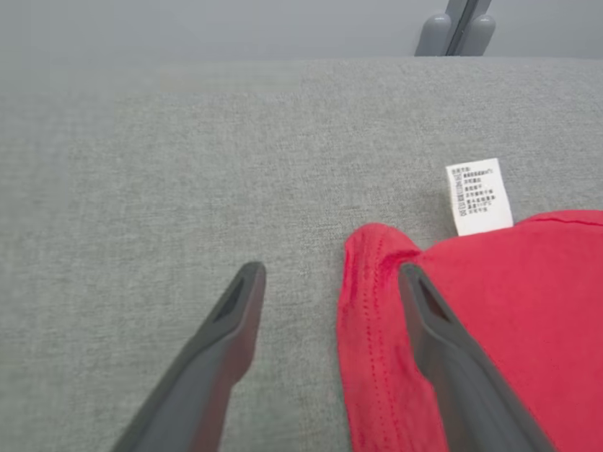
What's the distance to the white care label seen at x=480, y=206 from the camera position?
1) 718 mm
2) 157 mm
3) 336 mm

2)

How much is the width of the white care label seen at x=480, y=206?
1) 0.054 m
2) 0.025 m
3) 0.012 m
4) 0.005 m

2)

